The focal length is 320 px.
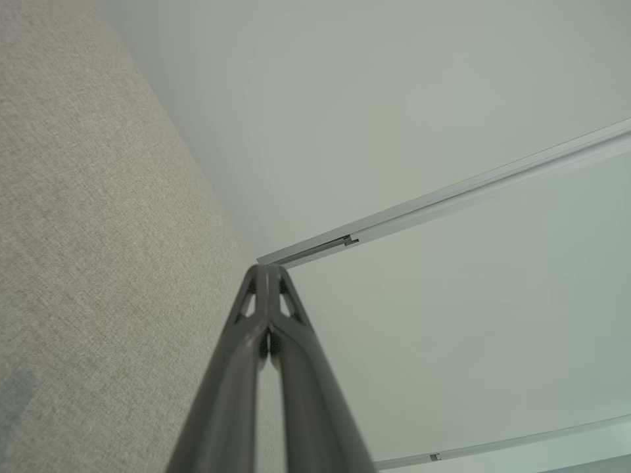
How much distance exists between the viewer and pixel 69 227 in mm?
155

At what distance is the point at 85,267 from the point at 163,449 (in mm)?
108

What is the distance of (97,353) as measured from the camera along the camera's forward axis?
14.9 cm

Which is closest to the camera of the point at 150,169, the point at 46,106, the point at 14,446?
the point at 14,446

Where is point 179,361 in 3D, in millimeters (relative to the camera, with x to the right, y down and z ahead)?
(-88, 81, 201)

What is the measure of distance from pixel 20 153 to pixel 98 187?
4.6cm

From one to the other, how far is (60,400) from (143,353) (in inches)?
2.01

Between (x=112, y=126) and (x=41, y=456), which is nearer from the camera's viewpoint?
(x=41, y=456)

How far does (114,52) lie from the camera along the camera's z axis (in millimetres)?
255

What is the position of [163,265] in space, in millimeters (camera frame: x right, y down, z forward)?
(-106, 20, 217)

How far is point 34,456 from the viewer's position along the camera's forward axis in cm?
11.1

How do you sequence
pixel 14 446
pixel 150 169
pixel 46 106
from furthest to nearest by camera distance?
pixel 150 169, pixel 46 106, pixel 14 446

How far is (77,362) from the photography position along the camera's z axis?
13.8 cm

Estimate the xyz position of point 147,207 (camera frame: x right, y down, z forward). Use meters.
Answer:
(-0.121, -0.021, 0.220)

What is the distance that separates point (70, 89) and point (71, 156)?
0.054 metres

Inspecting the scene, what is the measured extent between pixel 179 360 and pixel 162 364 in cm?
1.6

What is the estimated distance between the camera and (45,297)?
13.3cm

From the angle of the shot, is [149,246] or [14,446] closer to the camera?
[14,446]

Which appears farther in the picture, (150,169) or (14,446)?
(150,169)

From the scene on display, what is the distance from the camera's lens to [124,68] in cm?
26.2

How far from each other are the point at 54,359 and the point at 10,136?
0.363 ft

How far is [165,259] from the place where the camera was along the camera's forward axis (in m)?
0.221

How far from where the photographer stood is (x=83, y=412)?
134 mm
